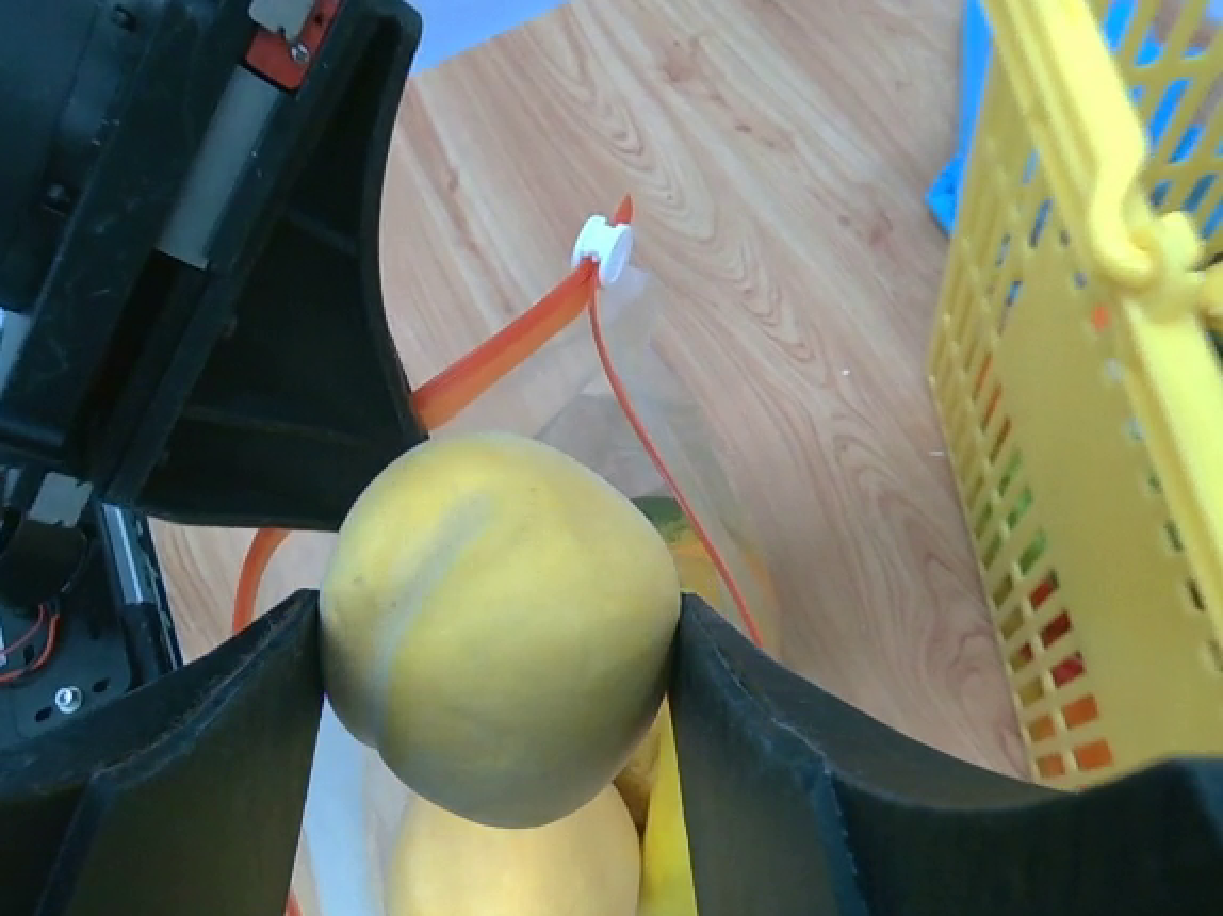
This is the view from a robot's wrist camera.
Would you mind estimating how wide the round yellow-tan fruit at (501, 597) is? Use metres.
Roughly 0.058 m

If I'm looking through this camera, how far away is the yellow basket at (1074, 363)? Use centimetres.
Roughly 25.0 cm

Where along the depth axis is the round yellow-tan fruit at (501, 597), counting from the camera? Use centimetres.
Roughly 12.2 cm

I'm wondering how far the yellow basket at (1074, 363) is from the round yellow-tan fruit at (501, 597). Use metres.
Roughly 0.220 m

